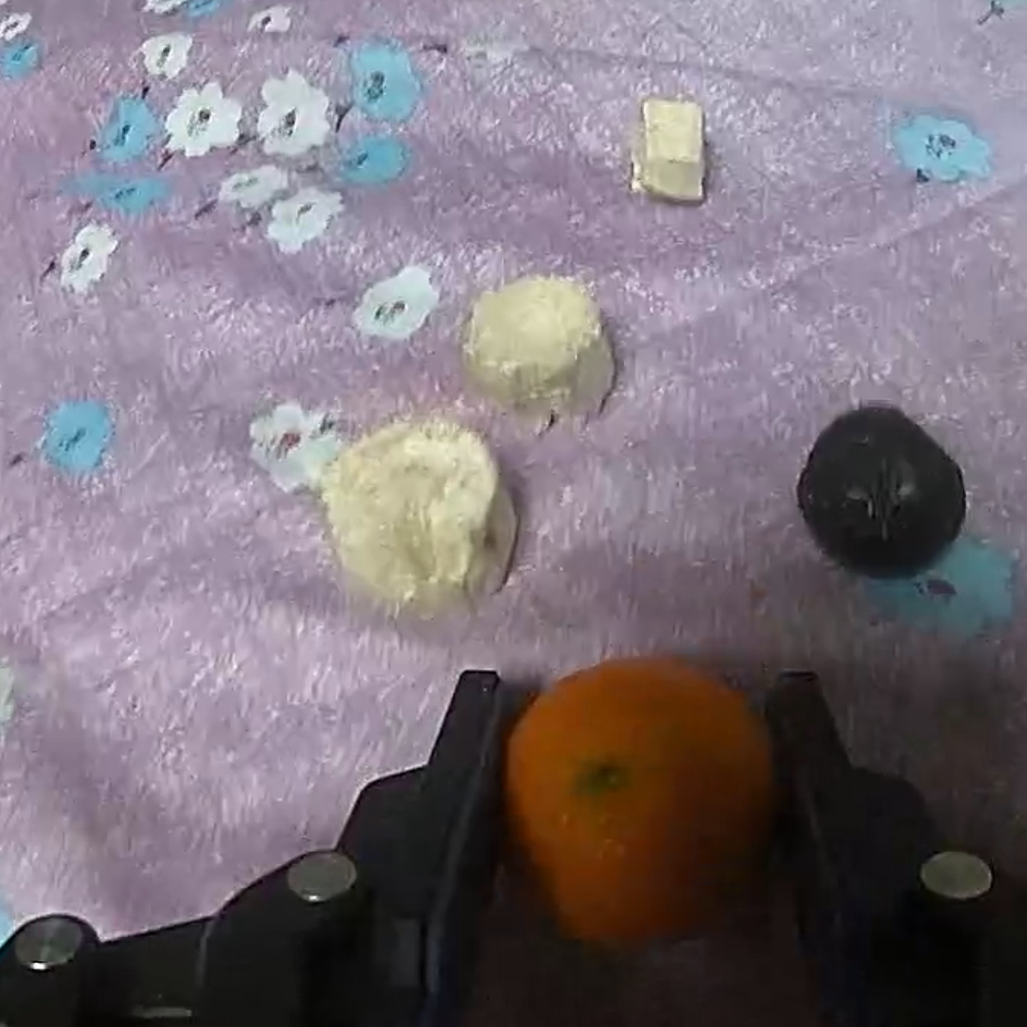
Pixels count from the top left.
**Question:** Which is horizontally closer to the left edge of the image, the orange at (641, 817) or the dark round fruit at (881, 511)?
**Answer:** The orange

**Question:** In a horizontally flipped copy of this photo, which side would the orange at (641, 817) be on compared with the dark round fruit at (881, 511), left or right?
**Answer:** Right

